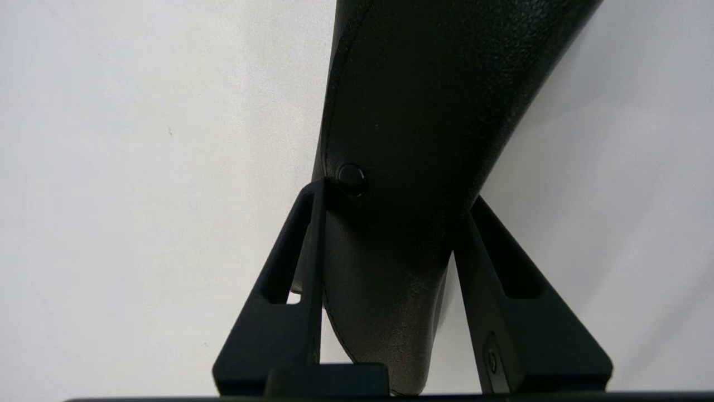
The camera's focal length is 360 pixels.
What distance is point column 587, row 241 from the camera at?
5.5 in or so.
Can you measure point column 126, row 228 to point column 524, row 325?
7.9 in
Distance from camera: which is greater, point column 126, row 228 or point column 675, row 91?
point column 126, row 228
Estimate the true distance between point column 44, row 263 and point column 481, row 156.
10.4 in
